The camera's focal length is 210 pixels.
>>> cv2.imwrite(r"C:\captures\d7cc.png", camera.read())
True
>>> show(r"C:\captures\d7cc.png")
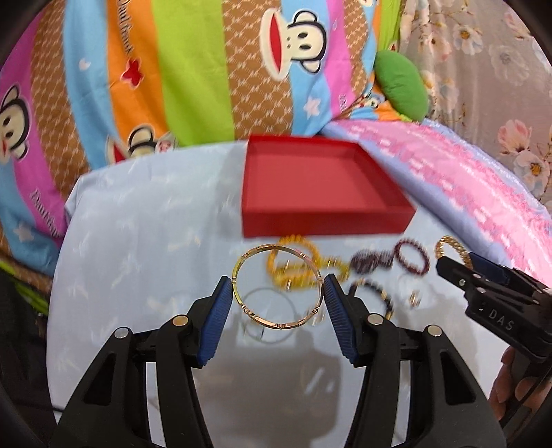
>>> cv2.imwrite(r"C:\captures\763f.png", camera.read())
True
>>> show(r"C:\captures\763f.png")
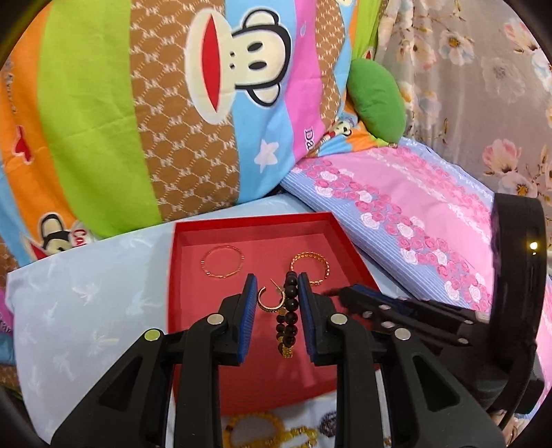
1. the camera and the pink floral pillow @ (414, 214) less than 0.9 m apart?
Yes
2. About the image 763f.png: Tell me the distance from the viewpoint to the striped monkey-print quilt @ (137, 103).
0.20 m or so.
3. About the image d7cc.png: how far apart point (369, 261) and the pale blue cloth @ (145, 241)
Looks like 0.30 m.
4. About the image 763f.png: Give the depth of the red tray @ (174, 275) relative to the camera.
About 0.23 m from the camera.
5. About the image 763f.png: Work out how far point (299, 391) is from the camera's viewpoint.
Its depth is about 0.17 m.
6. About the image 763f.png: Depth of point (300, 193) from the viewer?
Roughly 0.39 m from the viewpoint.
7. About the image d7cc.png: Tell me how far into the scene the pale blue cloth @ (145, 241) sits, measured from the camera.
Approximately 0.25 m.
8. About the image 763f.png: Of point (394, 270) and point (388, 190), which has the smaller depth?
That would be point (394, 270).
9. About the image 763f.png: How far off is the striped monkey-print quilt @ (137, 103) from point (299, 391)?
They're about 0.39 m apart.
